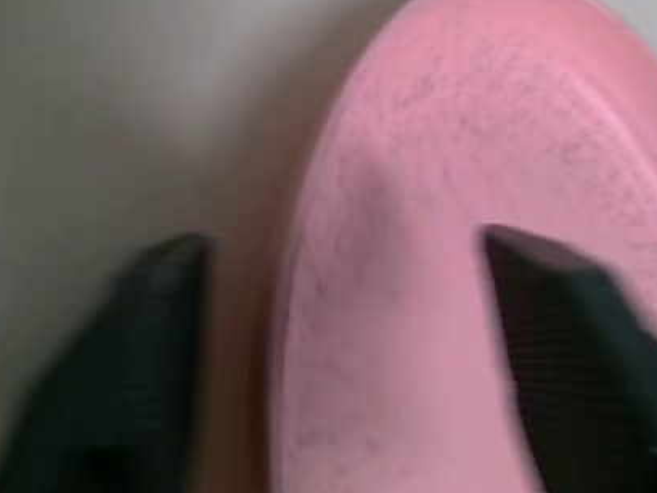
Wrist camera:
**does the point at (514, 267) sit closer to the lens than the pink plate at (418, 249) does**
yes

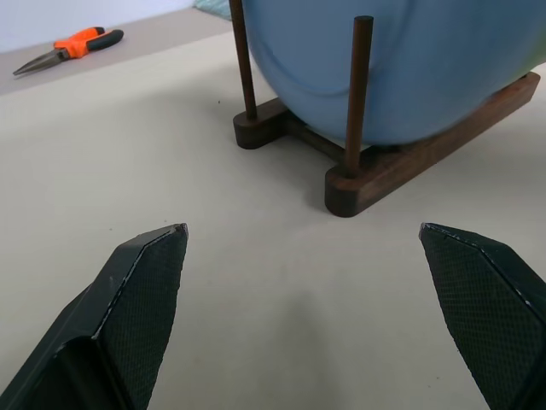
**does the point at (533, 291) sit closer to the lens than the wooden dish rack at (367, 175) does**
yes

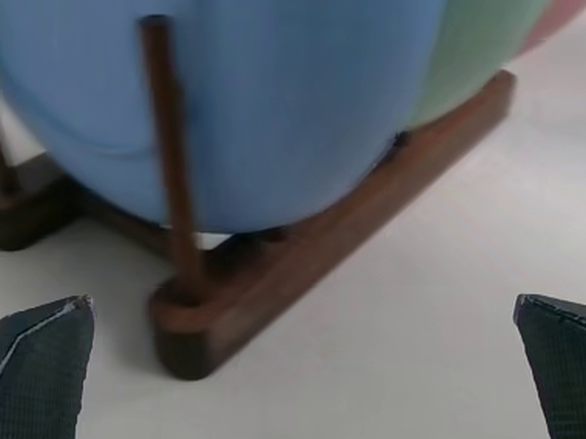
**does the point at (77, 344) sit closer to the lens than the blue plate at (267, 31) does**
yes

